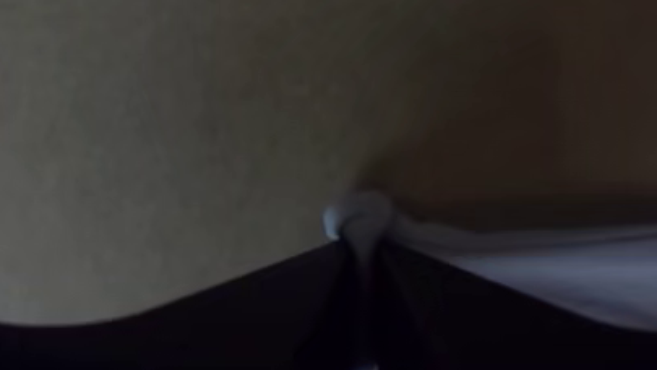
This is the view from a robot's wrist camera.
Query: what is distance of the surface at (576,189) to the camera
I need it in cm. Digits only.
Result: 12.0
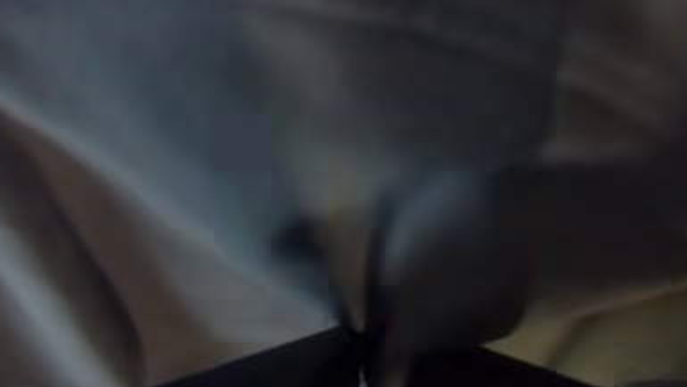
Query: what is distance of the surface at (157,106) to the camera
I need it in cm. Digits only.
Result: 7.1
